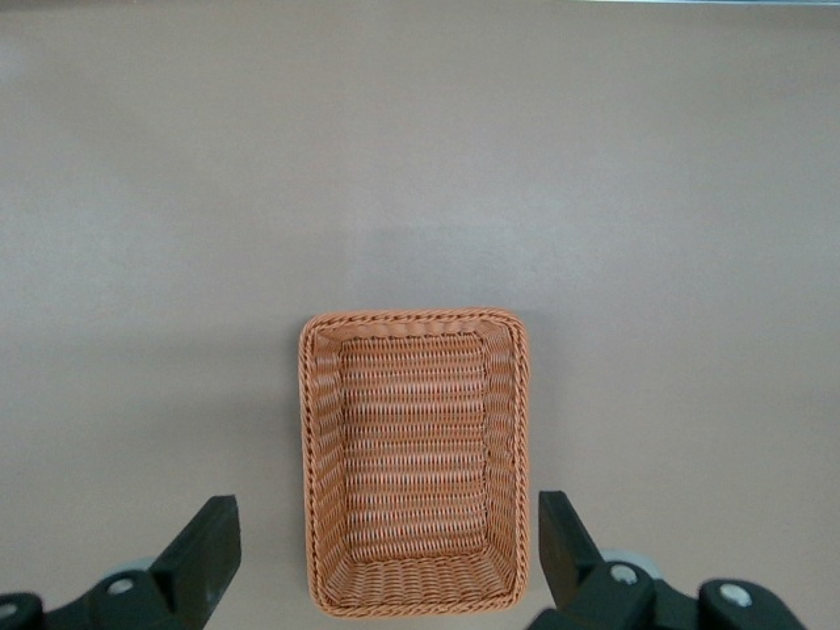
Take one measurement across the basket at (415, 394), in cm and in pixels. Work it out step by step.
True size: about 24.0 cm
Edges: (304, 465), (526, 460)
Apparent size = sqrt((526 - 304)^2 + (465 - 460)^2) = 222 px
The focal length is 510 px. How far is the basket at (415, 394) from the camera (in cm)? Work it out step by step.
Distance = focal length * true size / apparent size = 510 * 24.0 / 222 = 55.1 cm
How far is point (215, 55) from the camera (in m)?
0.578
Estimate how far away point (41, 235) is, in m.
0.587
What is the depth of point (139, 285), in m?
0.593
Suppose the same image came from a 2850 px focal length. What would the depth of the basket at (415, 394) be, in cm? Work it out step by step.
Distance = focal length * true size / apparent size = 2850 * 24.0 / 222 = 308.1 cm
